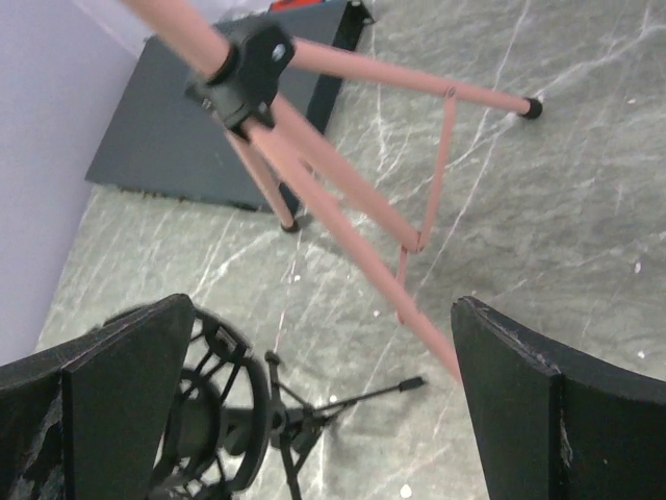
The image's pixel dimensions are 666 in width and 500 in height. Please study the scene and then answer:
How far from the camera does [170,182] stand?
25.05 inches

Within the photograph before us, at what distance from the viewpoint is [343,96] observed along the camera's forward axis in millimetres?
578

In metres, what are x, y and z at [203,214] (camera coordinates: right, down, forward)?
(-0.184, -0.051, 0.644)

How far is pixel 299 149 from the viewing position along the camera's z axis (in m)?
0.270

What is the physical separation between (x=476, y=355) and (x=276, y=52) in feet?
0.573

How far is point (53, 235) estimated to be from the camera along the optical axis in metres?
0.803

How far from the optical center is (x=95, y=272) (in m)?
0.739

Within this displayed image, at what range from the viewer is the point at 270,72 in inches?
8.72

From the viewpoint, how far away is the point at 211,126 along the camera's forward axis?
2.056ft

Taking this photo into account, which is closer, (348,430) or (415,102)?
(348,430)

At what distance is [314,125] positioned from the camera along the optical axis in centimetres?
55.3

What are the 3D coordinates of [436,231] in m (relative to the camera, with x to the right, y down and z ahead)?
(0.103, -0.018, 0.449)

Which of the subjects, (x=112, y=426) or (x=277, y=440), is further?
(x=277, y=440)

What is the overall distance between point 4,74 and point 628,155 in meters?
0.894

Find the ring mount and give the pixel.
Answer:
(229, 411)

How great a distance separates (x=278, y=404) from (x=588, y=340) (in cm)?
25.7

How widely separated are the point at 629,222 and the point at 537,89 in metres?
0.163

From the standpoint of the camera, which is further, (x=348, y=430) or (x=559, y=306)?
(x=348, y=430)
